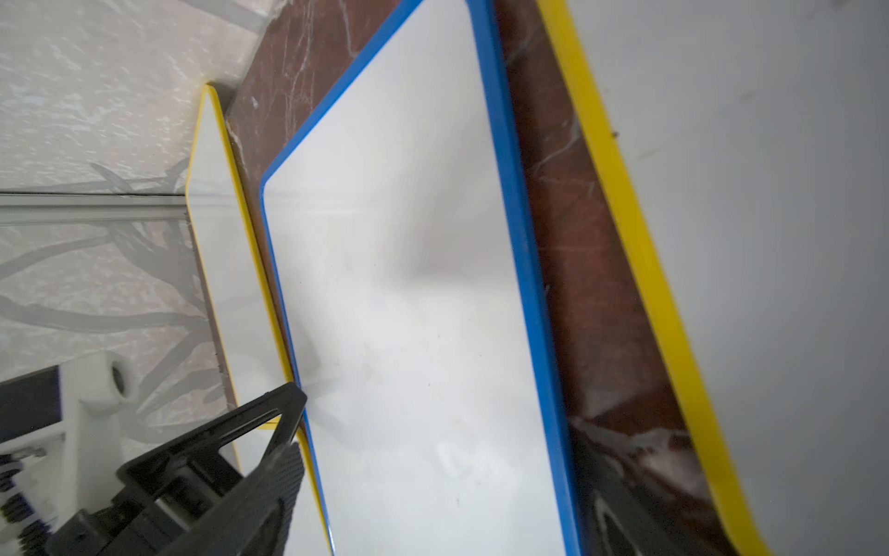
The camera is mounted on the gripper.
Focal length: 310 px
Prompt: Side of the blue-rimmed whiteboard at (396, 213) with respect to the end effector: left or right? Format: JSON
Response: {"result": "left"}

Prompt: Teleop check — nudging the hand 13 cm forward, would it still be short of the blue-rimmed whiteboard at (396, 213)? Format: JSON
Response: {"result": false}

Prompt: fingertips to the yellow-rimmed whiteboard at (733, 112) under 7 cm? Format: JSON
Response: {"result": false}

